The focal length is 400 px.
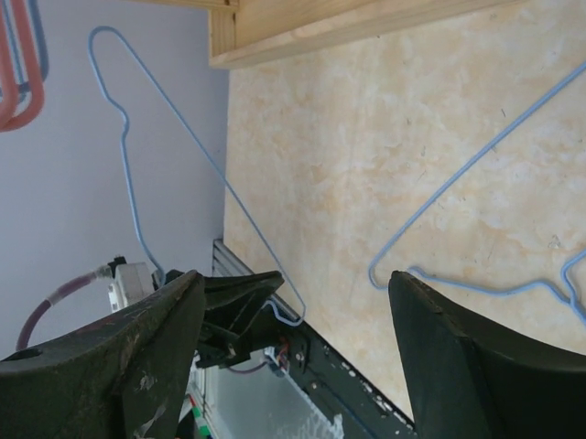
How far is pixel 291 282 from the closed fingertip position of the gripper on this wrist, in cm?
52.4

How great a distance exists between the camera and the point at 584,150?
0.283 m

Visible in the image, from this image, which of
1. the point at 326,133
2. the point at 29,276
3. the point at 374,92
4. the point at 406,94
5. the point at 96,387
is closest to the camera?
the point at 96,387

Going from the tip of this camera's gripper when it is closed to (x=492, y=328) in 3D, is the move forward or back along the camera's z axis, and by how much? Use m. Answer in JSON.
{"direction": "back", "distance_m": 0.060}

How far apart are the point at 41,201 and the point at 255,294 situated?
535 millimetres

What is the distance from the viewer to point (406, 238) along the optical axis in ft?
1.452

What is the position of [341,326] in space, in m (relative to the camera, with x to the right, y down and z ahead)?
(0.071, 0.152, 0.563)

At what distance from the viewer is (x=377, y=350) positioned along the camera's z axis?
0.503m

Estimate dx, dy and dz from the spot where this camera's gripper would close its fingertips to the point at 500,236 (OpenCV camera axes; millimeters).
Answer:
(184, -6, 198)

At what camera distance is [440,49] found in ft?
1.240

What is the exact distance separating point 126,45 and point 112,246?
1.287 feet

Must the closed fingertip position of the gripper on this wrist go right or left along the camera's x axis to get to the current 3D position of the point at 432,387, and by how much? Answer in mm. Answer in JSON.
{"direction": "right", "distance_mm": 34}

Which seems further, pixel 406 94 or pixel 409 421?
pixel 409 421

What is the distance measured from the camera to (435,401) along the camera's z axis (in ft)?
0.323

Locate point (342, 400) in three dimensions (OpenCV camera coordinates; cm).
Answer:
(7.3, 26.4, 57.1)

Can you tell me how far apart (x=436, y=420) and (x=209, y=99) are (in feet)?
2.681

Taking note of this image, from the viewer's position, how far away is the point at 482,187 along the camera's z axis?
0.357 meters

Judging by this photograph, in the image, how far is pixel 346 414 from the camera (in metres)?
0.563

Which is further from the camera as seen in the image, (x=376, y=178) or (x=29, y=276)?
(x=29, y=276)

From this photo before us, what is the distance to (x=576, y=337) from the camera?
11.85 inches

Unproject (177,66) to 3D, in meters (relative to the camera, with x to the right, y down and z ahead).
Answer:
(-0.224, -0.298, 0.777)

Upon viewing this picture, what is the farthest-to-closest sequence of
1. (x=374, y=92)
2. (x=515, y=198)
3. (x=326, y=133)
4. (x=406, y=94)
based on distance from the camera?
(x=326, y=133)
(x=374, y=92)
(x=406, y=94)
(x=515, y=198)

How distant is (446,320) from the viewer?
0.307ft

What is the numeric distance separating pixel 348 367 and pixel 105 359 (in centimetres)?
52.8

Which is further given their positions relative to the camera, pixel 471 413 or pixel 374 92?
pixel 374 92

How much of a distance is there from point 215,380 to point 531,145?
96.7cm

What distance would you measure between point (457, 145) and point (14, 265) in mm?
788
